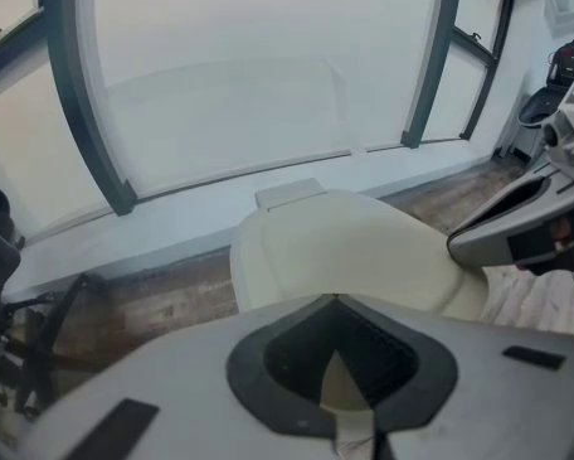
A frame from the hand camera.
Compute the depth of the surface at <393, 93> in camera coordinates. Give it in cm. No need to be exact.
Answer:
80
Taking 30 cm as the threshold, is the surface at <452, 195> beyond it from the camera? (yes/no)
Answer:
yes
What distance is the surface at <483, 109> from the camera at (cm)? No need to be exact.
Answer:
93
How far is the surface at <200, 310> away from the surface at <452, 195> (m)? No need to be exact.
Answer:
1.35
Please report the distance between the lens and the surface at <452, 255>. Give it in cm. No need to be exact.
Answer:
12
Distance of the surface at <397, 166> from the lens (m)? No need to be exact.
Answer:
0.89
